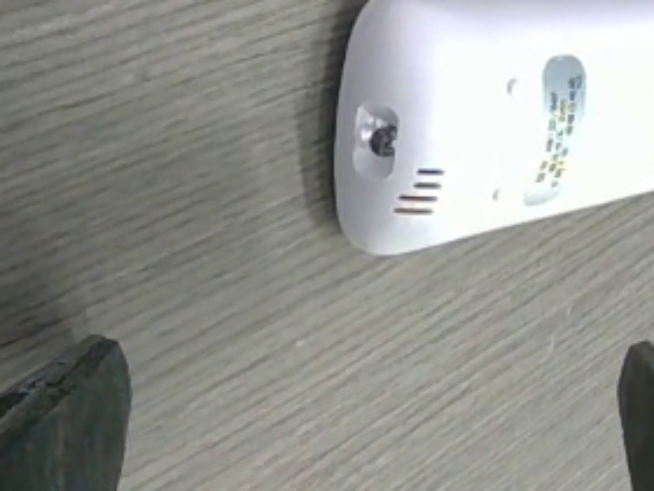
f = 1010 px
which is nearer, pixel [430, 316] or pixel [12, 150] pixel [12, 150]
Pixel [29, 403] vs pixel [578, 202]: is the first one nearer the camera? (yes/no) yes
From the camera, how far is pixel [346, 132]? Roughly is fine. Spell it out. seven inches
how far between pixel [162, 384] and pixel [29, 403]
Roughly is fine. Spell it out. two inches
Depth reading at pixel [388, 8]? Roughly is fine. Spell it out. six inches
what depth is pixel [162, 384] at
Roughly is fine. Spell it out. seven inches
